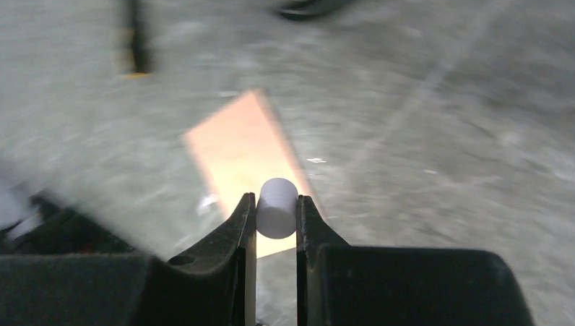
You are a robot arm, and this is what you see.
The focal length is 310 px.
Query: Between the spot at (193, 207) and the spot at (252, 125), which is further from where the shot was taken?
A: the spot at (193, 207) B: the spot at (252, 125)
Result: A: the spot at (193, 207)
Query: At what distance from the camera does the spot at (503, 231) appear?
A: 15.7 inches B: 26.5 inches C: 5.5 inches D: 9.3 inches
Result: D: 9.3 inches
Query: Is the spot at (43, 194) further away from the camera than the spot at (330, 37)?
A: Yes B: No
Result: A: Yes
Query: camera to the spot at (48, 118) distance pls
A: 18.6 inches B: 9.7 inches C: 5.0 inches
Result: A: 18.6 inches
Query: Distance from the spot at (43, 194) to the spot at (48, 118)?
A: 5.6 inches B: 20.2 inches C: 10.7 inches D: 38.4 inches
Result: A: 5.6 inches
